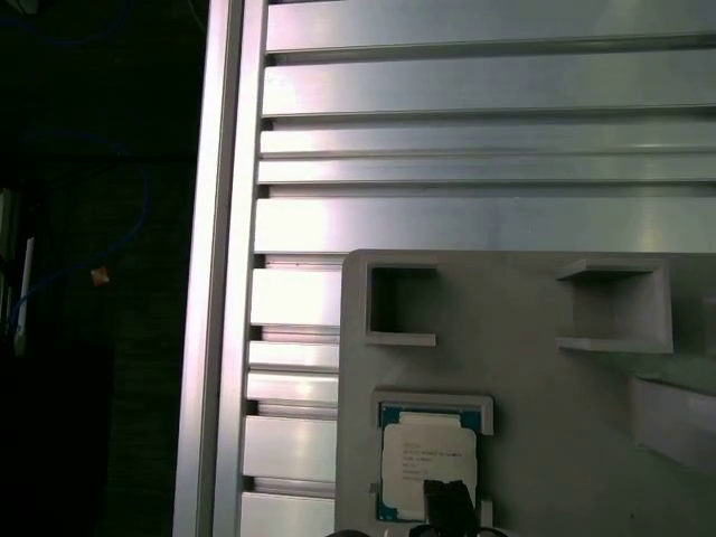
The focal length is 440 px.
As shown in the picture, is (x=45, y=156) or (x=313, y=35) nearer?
(x=313, y=35)

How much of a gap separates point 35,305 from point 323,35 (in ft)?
3.970

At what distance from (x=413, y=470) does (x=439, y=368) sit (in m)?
0.049

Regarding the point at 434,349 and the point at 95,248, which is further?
the point at 95,248

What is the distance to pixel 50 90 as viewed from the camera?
1.193m

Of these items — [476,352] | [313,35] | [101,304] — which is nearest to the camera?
[476,352]

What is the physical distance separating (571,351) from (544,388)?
0.073 ft

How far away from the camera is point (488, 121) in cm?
23.6

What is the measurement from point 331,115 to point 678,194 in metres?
0.185

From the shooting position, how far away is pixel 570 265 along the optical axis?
7.92 inches

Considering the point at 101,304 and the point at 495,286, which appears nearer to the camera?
the point at 495,286

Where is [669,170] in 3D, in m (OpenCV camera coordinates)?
(0.158, -0.053, 0.223)

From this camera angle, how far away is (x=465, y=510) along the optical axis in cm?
11.4

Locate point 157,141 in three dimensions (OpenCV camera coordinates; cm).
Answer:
(-52.6, -34.6, 114.1)

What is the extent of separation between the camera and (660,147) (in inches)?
8.86

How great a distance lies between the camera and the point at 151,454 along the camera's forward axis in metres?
1.066

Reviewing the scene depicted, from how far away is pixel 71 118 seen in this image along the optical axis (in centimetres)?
117.6

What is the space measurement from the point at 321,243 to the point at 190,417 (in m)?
0.116

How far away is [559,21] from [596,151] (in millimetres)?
74

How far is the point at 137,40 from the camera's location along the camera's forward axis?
3.878 feet

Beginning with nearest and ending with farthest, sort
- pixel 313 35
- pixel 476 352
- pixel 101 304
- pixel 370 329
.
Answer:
pixel 370 329, pixel 476 352, pixel 313 35, pixel 101 304

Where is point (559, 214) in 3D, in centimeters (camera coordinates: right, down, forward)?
(10.3, -3.1, 22.6)

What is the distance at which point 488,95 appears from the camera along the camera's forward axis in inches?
9.28
